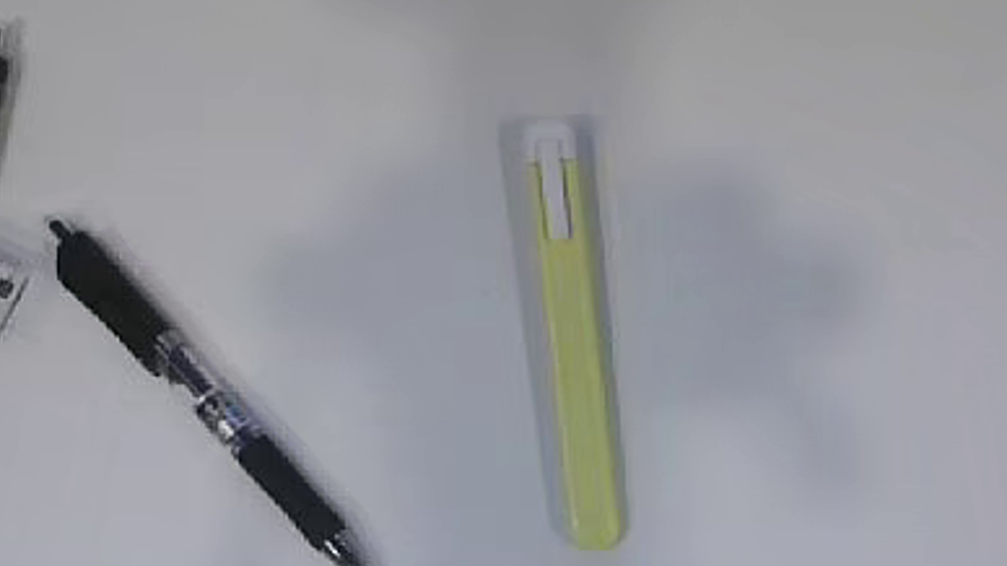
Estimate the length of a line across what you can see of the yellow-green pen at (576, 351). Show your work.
Real size ≈ 12.8 cm
Opposite edges: (553, 119), (597, 548)
Size in pixels = √((597 - 553)² + (548 - 119)²) = 431 px
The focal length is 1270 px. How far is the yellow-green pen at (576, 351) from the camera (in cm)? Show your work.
Depth = focal length × real size / size in pixels = 1270 × 12.8 / 431 = 37.7 cm
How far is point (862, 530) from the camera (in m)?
0.372
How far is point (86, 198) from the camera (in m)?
0.401
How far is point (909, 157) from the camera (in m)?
0.378
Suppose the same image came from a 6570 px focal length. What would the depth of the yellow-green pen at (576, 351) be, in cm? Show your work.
Depth = focal length × real size / size in pixels = 6570 × 12.8 / 431 = 195.1 cm
